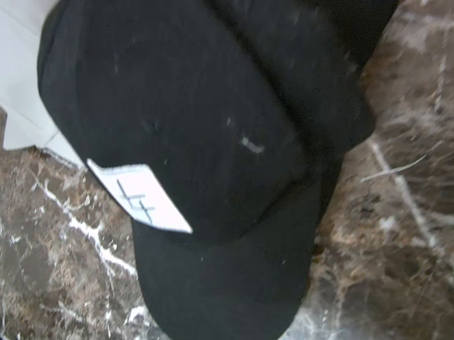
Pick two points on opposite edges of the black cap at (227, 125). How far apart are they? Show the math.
Actual size ≈ 13.7 cm
Endpoints: (105, 188), (354, 62)
Size in the image = √((354 - 105)² + (188 - 62)²) = 279 px
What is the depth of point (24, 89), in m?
0.29
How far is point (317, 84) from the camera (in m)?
0.12
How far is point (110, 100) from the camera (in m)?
0.12
